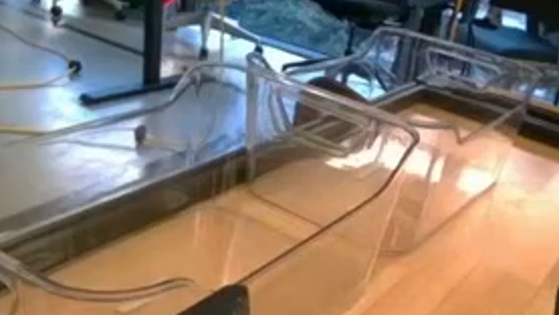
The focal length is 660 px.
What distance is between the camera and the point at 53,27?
4053mm

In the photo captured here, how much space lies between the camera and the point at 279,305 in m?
0.337

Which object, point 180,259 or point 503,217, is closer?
point 180,259

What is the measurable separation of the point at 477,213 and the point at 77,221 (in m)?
0.324

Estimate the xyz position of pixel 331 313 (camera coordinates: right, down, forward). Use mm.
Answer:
(33, 96, 394)

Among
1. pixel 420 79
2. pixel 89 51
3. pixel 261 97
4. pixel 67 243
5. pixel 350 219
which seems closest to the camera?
pixel 350 219

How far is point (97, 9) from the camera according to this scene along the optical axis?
431.1cm

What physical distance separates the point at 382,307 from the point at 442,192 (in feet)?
0.608

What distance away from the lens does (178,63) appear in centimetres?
379.6

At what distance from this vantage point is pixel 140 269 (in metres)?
0.415

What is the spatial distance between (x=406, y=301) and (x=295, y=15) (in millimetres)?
3688

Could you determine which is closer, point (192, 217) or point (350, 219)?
point (350, 219)

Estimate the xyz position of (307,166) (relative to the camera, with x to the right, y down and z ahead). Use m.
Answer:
(0.027, 0.009, 0.592)

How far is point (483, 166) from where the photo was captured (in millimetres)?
632

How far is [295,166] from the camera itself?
0.588 meters

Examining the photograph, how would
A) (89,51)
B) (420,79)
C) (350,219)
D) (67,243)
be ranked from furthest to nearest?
(89,51) → (420,79) → (67,243) → (350,219)

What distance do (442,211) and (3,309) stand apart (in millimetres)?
372

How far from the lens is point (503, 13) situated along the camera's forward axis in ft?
3.938

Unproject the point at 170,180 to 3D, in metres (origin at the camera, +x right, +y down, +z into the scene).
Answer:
(-0.078, 0.018, 0.485)

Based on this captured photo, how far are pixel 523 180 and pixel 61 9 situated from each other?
4.063 m

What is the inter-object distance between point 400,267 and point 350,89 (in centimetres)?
31.9

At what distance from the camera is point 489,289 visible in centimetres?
44.2
